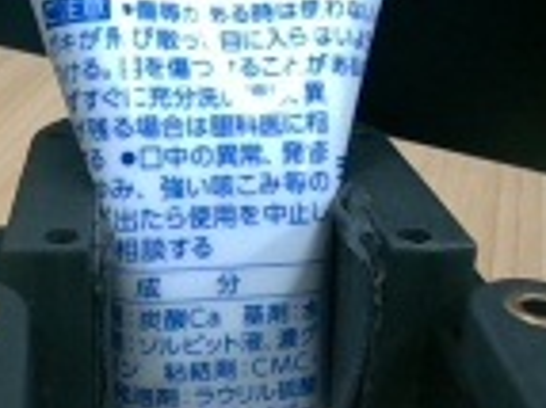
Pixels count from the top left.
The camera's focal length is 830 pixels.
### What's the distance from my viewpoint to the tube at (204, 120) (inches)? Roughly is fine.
3 inches

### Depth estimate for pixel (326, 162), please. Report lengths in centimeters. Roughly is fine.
9 centimeters

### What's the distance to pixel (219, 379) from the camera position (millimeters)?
92 millimeters

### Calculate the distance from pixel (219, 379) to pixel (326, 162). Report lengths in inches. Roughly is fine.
1 inch

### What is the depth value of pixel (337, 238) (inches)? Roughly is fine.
4 inches

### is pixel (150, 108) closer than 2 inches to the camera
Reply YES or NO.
NO

